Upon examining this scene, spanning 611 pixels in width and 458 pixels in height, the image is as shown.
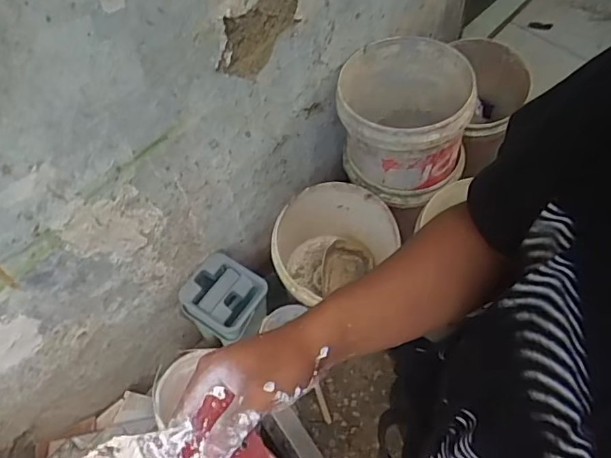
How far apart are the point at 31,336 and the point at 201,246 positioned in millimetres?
421

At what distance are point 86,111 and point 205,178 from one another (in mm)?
359

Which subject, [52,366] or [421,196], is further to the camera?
[421,196]

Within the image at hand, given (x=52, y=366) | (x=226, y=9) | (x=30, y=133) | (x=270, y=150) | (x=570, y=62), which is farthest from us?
(x=570, y=62)

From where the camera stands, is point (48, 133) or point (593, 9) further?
point (593, 9)

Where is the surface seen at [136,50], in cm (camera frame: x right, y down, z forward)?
(-25.8, -27.3, 78.1)

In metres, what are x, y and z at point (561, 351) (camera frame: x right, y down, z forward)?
(0.144, 0.069, 0.287)

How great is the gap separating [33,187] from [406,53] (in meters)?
0.944

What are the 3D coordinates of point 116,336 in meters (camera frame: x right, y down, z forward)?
(-0.445, 0.253, 1.203)

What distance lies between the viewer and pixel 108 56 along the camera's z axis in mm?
746

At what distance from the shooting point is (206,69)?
909 mm

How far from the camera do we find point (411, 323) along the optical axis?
1.439 feet

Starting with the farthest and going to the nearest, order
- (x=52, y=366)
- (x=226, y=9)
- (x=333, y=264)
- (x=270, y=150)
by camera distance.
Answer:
(x=333, y=264) → (x=270, y=150) → (x=52, y=366) → (x=226, y=9)

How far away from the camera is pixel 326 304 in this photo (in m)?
0.409

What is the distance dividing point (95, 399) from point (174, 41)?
0.933 m

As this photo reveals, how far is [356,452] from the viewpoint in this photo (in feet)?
4.604

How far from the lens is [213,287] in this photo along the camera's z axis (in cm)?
127.3

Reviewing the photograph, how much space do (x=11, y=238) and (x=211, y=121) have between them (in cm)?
41.6

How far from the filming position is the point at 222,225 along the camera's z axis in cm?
127.0

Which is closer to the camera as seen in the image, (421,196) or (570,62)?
(421,196)

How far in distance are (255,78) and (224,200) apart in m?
0.310

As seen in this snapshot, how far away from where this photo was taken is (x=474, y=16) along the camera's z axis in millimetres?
2130

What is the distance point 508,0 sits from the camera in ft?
7.188
